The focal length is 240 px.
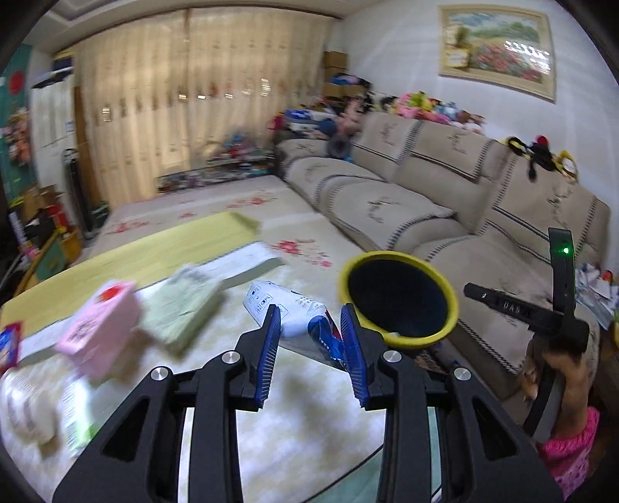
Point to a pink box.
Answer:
(102, 329)

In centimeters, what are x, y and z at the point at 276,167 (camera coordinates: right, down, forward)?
(-34.0, -96.6, 249.0)

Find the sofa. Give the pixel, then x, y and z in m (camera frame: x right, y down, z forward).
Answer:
[426, 194], at (0.829, -0.428, 1.479)

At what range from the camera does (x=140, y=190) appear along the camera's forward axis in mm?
2275

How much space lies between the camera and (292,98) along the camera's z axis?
249.9cm

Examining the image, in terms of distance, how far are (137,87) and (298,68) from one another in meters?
1.94

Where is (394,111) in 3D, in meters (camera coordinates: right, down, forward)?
(0.805, -1.335, 1.806)

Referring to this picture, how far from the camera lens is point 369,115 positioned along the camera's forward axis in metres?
1.99

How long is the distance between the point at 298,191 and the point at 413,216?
117.1cm

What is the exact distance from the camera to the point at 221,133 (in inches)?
97.71

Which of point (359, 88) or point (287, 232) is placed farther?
point (359, 88)

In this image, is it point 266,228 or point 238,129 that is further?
point 238,129

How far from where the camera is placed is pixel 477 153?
3.682 ft

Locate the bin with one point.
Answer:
[399,298]

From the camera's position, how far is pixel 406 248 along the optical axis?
1.05 m

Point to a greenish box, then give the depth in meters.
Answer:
(181, 306), 0.265 meters

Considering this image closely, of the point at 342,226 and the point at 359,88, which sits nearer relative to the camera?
the point at 342,226

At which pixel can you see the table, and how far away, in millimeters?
(310,418), 198 millimeters

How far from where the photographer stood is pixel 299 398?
0.709 feet

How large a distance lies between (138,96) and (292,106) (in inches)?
75.79

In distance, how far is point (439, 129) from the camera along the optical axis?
1371 millimetres

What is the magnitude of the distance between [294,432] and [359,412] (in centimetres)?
7.1
